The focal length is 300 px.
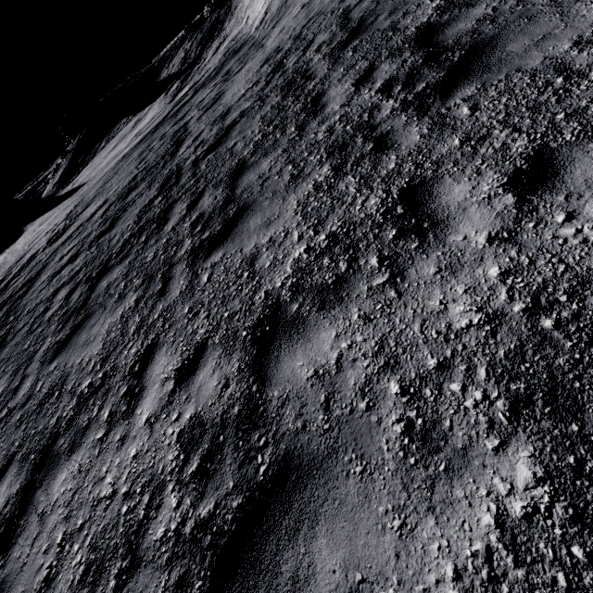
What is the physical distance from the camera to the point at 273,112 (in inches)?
273

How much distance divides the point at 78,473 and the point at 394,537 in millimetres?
3988

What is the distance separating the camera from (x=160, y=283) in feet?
17.3

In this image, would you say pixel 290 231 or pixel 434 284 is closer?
pixel 434 284

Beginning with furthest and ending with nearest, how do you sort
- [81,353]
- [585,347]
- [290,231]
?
[81,353] → [290,231] → [585,347]

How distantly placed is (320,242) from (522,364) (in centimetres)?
239

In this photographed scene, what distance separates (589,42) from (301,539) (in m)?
5.55

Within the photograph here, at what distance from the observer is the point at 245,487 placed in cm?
249

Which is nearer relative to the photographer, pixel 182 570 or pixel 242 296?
pixel 182 570

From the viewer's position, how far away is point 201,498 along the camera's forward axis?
2641mm

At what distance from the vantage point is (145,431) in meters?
3.47

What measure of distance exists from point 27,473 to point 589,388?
664 cm

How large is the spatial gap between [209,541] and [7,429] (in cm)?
547

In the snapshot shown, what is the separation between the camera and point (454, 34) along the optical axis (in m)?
4.67

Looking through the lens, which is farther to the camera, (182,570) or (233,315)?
(233,315)

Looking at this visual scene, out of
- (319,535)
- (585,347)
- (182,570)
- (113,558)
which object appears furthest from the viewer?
(113,558)

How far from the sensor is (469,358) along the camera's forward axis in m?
2.15

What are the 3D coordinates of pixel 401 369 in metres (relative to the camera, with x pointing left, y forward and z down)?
(-0.83, 2.35, 0.58)

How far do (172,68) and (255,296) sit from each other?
33.5m

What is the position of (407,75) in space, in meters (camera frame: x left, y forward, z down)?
(-1.77, 4.75, -3.54)

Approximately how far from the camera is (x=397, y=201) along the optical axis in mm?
3379

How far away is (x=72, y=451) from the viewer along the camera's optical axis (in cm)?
411

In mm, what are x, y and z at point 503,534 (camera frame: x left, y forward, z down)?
(-1122, 1606, 1288)
